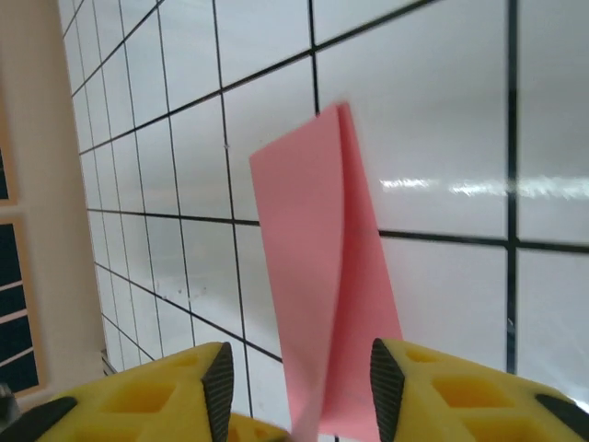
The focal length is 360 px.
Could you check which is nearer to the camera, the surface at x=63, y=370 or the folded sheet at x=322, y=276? folded sheet at x=322, y=276
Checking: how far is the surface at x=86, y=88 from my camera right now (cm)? 55.6
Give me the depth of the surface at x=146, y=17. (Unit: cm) 36.1
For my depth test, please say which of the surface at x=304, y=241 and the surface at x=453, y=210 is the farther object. surface at x=304, y=241
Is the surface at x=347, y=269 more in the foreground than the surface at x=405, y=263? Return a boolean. false
